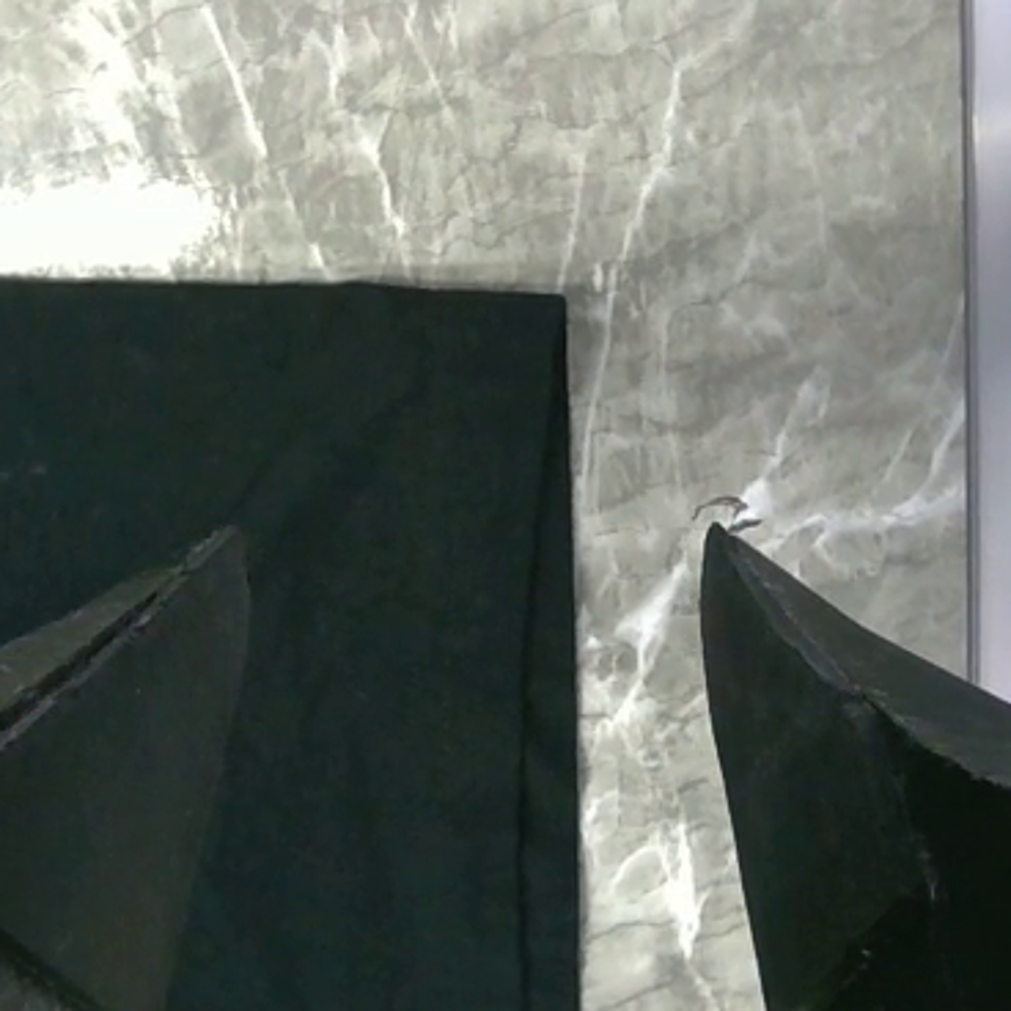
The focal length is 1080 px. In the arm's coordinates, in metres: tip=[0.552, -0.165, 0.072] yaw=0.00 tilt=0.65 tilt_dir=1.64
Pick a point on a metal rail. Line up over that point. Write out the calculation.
Metal rail: pixel (1009, 237)
Where the gripper would land: (497, 456)
Offset right in the picture ≈ 0.091 m
Offset up in the picture ≈ 0.041 m
Picture right, in the arm's axes = (cos(yaw), sin(yaw)) = (cos(0.00), sin(0.00)) = (1.000, 0.000)
Picture up, in the arm's axes = (-sin(yaw), cos(yaw)) = (0.000, 1.000)
Move = offset right · picture right + offset up · picture up = 0.091 · (1.000, 0.000) + 0.041 · (0.000, 1.000) = (0.091, 0.041) m
New position = tip + move = (0.552, -0.165) + (0.091, 0.041) = (0.643, -0.124) m
Distance to move = √(0.091² + 0.041²) = 0.100 m
Lined up already (within 0.02 m)? 0.100 ≥ 0.02, so no
